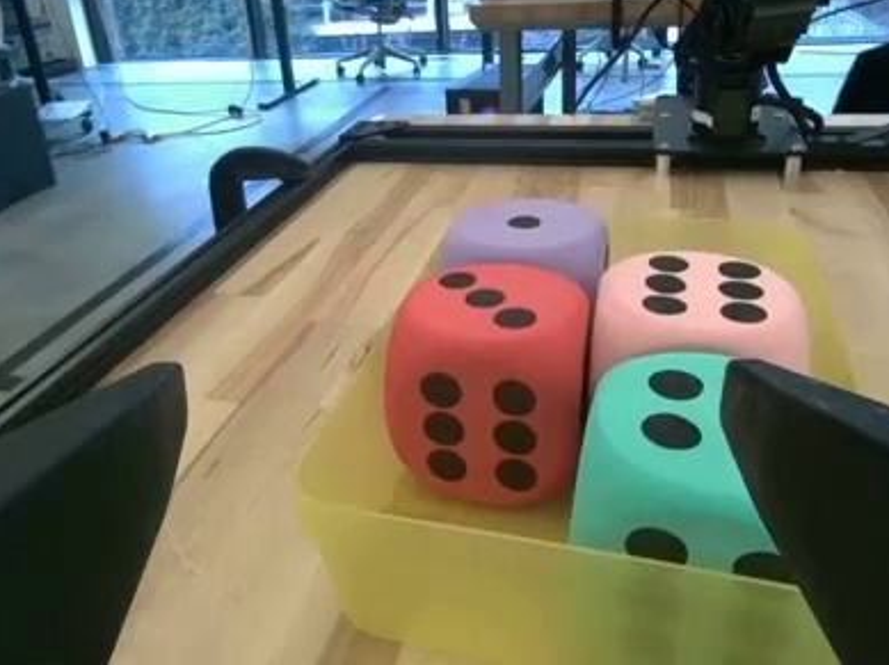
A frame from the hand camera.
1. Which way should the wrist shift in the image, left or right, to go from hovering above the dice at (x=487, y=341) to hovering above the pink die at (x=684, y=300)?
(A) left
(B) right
B
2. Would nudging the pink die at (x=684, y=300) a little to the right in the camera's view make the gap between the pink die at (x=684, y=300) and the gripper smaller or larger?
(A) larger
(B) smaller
A
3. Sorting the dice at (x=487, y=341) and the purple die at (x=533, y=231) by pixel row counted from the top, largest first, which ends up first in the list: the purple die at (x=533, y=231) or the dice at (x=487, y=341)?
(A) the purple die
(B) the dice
B
